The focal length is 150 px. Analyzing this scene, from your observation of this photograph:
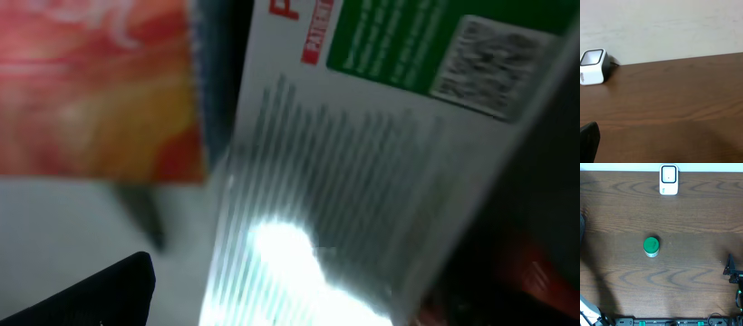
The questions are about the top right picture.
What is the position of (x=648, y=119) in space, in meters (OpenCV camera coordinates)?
(-0.028, 0.084, 0.331)

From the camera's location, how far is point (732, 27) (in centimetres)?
53.2

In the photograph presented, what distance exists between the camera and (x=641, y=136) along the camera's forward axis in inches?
11.58

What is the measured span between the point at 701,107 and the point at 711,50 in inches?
12.59

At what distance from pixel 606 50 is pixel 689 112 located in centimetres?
41.9

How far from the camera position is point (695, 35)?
55.0 cm

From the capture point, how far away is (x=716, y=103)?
13.57 inches

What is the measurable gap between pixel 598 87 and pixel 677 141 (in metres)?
0.331

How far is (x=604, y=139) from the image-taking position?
0.302 metres

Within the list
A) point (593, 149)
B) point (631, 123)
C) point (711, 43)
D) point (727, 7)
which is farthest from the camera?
point (711, 43)

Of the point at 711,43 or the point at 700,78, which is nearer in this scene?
the point at 700,78

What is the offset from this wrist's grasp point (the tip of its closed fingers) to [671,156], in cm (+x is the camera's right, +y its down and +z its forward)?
(1.1, 9.3, 15.3)

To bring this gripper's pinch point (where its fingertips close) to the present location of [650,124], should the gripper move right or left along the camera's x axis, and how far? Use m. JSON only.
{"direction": "left", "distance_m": 0.029}

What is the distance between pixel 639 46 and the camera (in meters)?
0.573

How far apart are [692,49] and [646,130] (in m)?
0.389

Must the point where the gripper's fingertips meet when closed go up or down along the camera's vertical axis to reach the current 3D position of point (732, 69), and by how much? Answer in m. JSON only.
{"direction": "up", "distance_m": 0.073}

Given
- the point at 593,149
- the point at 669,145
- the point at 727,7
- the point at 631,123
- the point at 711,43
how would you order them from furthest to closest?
1. the point at 711,43
2. the point at 727,7
3. the point at 631,123
4. the point at 669,145
5. the point at 593,149

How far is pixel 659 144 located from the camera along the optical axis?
0.271m

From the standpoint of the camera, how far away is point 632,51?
0.585m

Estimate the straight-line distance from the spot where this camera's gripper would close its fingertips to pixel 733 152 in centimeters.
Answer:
20.0

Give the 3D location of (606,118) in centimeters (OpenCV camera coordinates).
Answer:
(-12.6, 8.7, 35.3)

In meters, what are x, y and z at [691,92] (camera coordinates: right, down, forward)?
(0.082, 0.030, 0.393)

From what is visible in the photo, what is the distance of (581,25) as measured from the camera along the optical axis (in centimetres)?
53.8

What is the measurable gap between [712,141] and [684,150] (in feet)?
0.179

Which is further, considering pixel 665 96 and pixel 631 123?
pixel 665 96

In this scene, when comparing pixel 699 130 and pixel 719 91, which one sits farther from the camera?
pixel 719 91

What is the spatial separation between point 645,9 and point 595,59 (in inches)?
9.38
